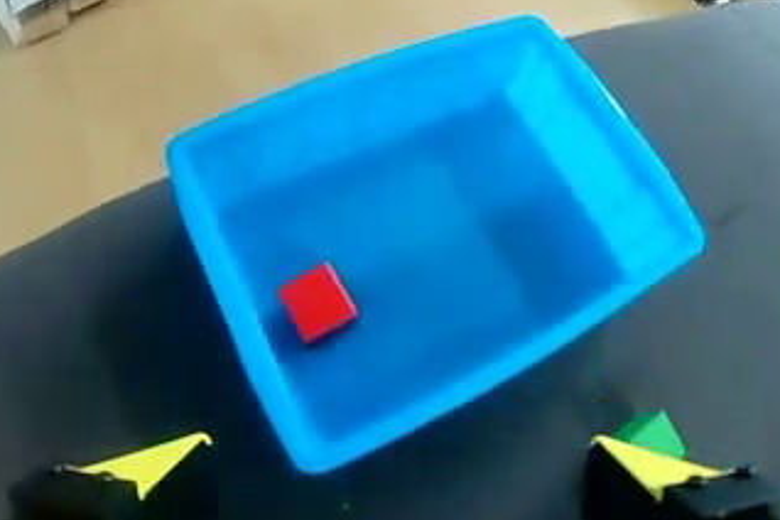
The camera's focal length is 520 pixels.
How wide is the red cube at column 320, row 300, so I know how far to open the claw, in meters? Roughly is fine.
0.03 meters
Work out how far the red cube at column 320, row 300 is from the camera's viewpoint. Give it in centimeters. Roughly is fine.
24 centimeters
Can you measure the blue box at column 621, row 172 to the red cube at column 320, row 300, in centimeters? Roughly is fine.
18 centimeters
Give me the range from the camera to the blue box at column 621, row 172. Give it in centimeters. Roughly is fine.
27 centimeters
